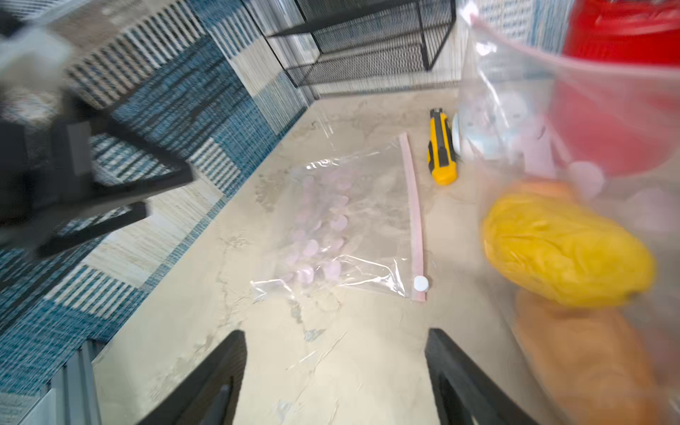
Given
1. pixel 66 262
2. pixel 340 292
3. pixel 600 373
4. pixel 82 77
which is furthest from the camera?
pixel 66 262

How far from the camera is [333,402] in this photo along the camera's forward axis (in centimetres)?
23.4

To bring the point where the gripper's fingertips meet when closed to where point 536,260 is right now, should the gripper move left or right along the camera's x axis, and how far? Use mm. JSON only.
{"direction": "right", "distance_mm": 125}

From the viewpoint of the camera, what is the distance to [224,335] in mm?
333

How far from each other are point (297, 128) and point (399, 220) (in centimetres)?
40.9

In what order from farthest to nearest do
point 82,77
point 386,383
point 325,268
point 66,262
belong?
point 66,262 → point 82,77 → point 325,268 → point 386,383

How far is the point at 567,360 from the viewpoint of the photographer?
0.508 feet

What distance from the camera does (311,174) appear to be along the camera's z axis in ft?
1.557

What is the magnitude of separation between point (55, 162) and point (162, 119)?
0.435 m

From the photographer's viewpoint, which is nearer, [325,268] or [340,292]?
[340,292]

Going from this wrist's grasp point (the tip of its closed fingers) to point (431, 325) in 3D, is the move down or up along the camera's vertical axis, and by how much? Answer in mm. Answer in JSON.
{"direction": "down", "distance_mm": 56}

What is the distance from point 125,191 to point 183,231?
1.565 ft

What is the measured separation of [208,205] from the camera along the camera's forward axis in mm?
576

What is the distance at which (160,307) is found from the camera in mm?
425

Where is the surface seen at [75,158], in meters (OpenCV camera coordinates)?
(-0.132, -0.025, 0.121)

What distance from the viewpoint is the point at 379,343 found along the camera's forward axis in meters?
0.248

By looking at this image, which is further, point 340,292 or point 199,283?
point 199,283

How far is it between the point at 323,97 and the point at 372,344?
0.604 meters

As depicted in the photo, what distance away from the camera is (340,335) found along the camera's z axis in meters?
0.269

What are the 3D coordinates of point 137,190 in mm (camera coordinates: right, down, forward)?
(-116, -11, 140)

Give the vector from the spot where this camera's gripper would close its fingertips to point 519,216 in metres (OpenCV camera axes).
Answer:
(0.127, -0.047, 0.071)

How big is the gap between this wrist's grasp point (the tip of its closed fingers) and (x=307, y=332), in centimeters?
21.2

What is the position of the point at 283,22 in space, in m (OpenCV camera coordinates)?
(-0.128, -0.426, 0.577)

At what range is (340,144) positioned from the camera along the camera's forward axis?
49.7cm

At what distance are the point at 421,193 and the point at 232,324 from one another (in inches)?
12.54

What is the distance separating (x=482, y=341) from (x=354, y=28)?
1.851 feet

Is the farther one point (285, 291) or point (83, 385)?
point (83, 385)
